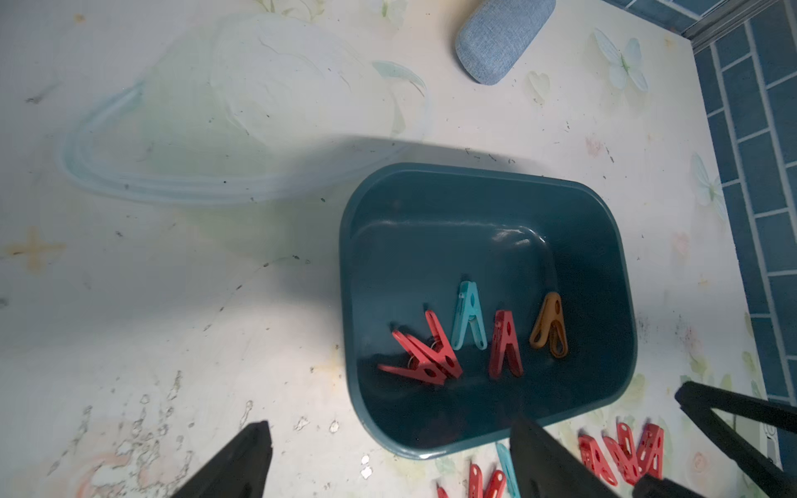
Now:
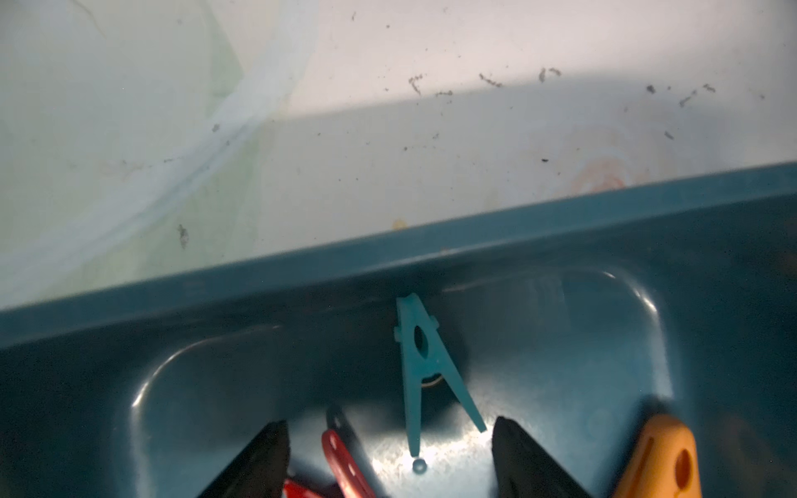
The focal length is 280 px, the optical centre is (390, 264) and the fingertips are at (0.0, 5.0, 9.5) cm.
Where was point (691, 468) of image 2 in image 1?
[560, 306]
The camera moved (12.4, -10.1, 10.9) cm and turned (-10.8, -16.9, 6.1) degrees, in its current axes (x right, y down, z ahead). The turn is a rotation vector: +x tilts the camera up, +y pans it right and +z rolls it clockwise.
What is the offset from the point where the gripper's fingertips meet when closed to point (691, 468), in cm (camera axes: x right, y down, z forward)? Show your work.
Same point in image 1: (560, 306)
Lens distortion: small
With the camera's turn undone = (560, 306) rotated by (10.8, 16.9, -6.1) degrees = (703, 228)
Parallax in y = 228 − 468 = -240 px
Pixels from centre = 228 − 264 = -36 px
Depth = (focal length × move down − pixels from centre × move ahead) ÷ parallax = (280 × (-10.1) − (-36) × 10.9) ÷ (-240) = (-2828 − (-392.4)) ÷ (-240) = -2435.6 ÷ (-240) = 10.1 cm
Right of the camera ≈ 11.0 cm
Down from the camera ≈ 6.8 cm
From the fingertips = (right, down, depth) − fingertips = (11.0, 6.8, 10.1) − (0.0, 5.0, 9.5) = (11.0, 1.8, 0.6) cm
Is that point where the fingertips would close? no
